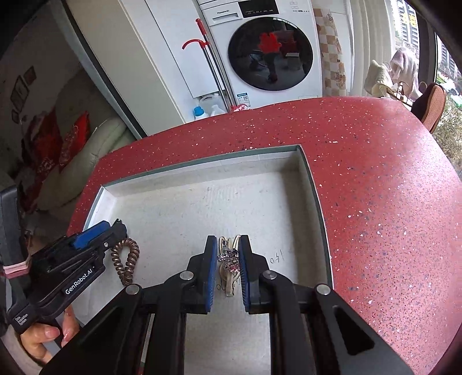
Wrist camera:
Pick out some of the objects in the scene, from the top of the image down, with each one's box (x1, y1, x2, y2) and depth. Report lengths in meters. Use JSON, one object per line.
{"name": "red handled tool", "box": [182, 18, 237, 112], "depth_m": 0.743}
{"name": "white shallow box", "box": [73, 146, 333, 375], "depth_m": 0.177}
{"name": "brown spiral hair tie", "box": [111, 238, 140, 286], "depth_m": 0.156}

